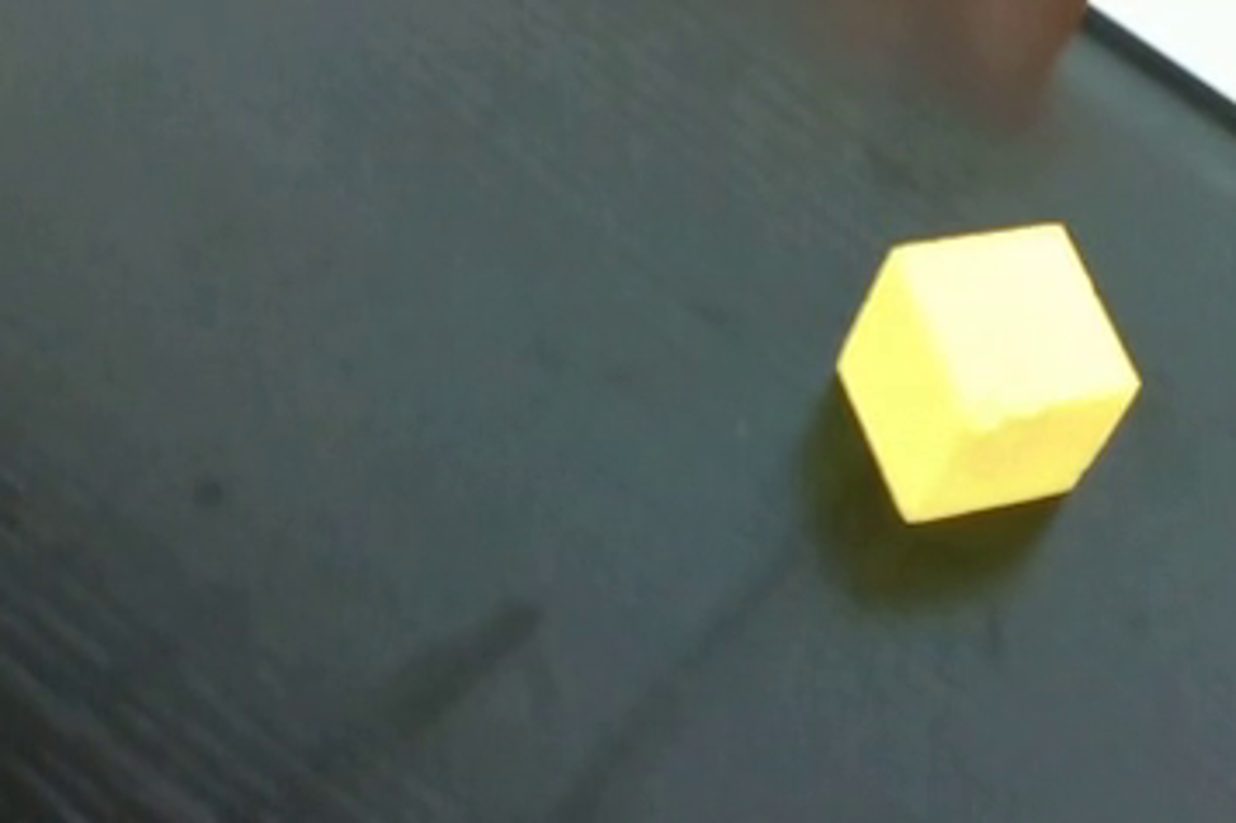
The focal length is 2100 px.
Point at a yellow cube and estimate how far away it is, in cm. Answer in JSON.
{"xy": [984, 373], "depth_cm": 35.5}
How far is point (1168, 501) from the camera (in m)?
0.397
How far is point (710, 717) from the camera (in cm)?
34.2
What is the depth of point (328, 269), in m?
0.366
